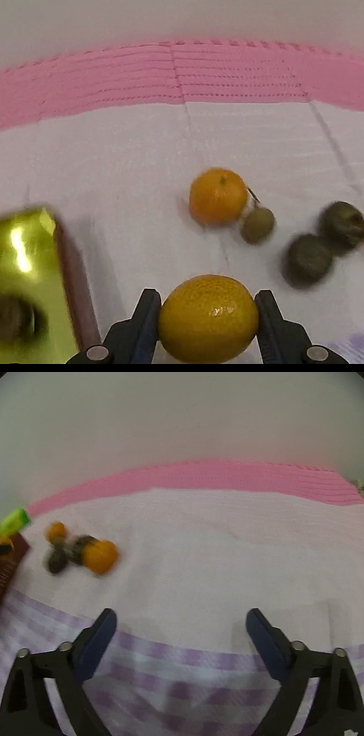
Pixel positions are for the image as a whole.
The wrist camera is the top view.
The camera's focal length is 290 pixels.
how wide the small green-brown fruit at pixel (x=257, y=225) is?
30mm
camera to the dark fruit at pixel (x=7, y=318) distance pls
156mm
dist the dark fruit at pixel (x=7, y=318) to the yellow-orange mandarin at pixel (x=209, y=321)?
148mm
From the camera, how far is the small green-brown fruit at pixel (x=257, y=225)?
218mm
